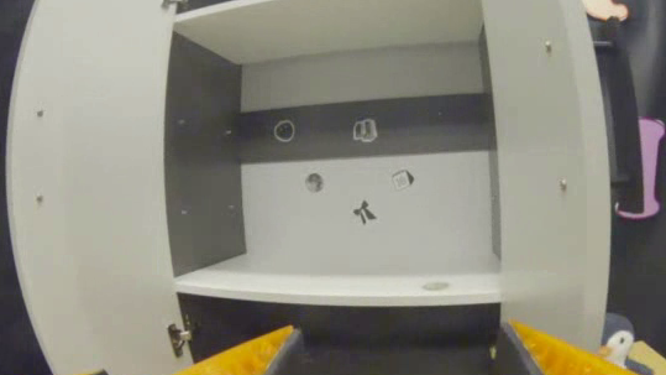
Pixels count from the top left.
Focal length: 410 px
shallower of pixel [388, 156] and the cabinet shelf at [340, 286]: cabinet shelf at [340, 286]
camera-to-pixel [281, 230] distance (millimetres): 788
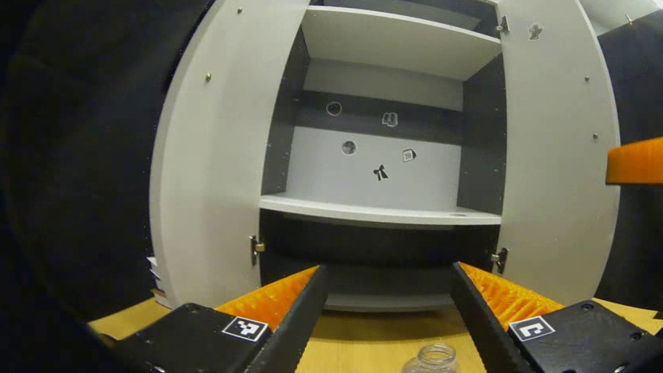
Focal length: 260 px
shallower of pixel [385, 140] and the cabinet shelves at [376, 212]: cabinet shelves at [376, 212]
camera-to-pixel [512, 235] distance (millimetres): 363
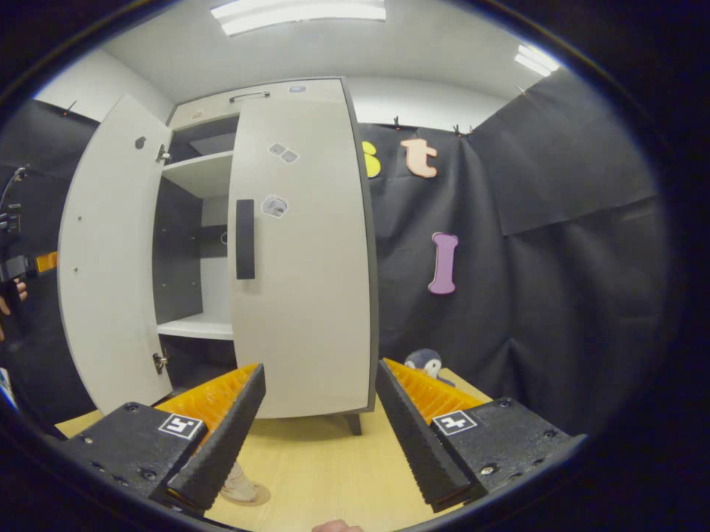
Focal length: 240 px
shallower of the soft penguin toy at [426, 362] and the straight black bar handle at [245, 239]: straight black bar handle
camera-to-pixel [438, 358] distance (millimetres): 567
